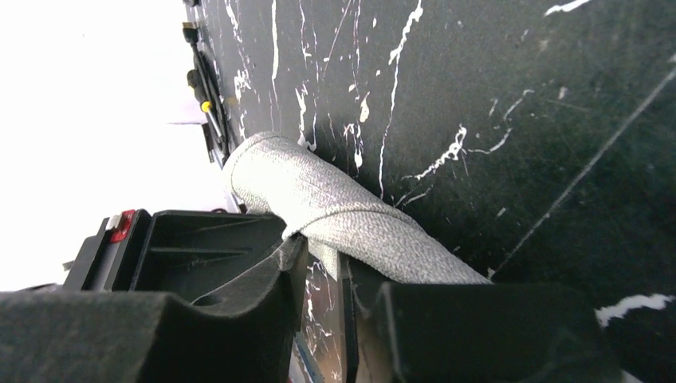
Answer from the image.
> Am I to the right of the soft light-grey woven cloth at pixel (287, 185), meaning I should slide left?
Yes
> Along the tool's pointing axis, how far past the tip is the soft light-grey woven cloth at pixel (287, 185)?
1.4 cm
